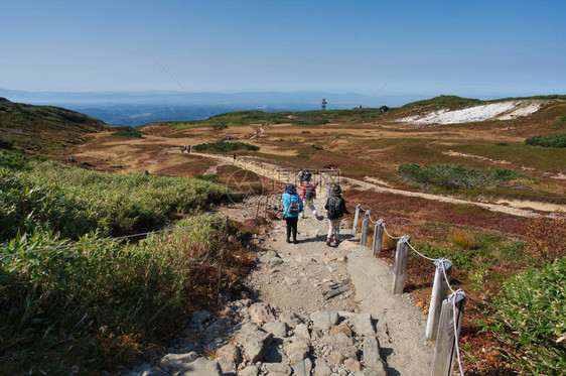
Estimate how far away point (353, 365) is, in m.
5.230
